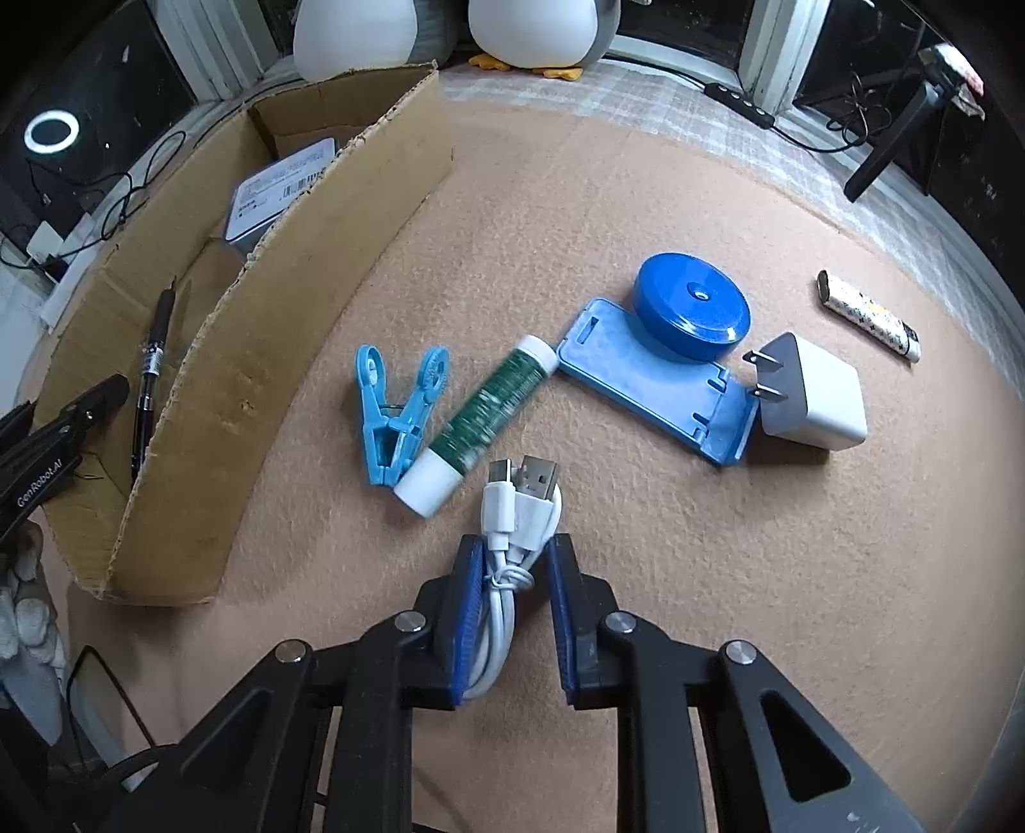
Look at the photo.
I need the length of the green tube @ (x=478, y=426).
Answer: Along its longest axis, the green tube @ (x=478, y=426) measures 7.2 centimeters.
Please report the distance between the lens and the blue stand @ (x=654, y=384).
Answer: The distance between the lens and the blue stand @ (x=654, y=384) is 13.5 centimeters.
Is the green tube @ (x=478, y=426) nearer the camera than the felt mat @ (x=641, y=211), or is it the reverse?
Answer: Looking at the green tube @ (x=478, y=426) and the felt mat @ (x=641, y=211), the camera sits closer to the green tube.
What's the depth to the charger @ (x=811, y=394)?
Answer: The estimated depth of the charger @ (x=811, y=394) from the camera is 10.4 centimeters.
